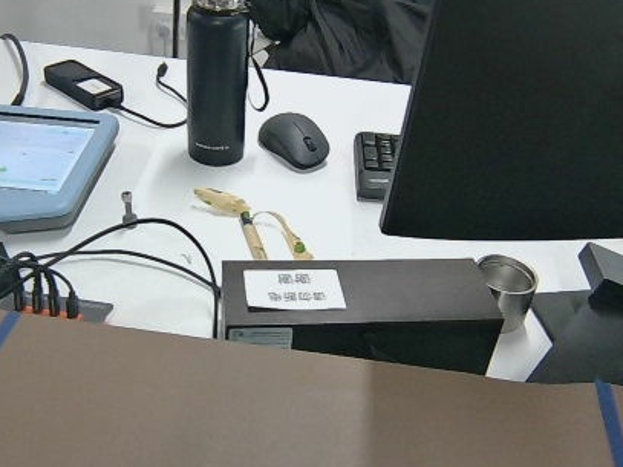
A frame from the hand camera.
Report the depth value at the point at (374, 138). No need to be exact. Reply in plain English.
From the viewpoint of this photo, the point at (374, 138) is 90 centimetres away.
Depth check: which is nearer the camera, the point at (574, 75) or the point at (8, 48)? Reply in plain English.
Between the point at (8, 48) and the point at (574, 75), the nearer to the camera turns out to be the point at (574, 75).
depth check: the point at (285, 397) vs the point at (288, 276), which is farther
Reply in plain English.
When the point at (285, 397) and the point at (288, 276) are compared by camera distance, the farther is the point at (288, 276).
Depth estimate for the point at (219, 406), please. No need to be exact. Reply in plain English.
The estimated depth of the point at (219, 406) from the camera is 43 centimetres.
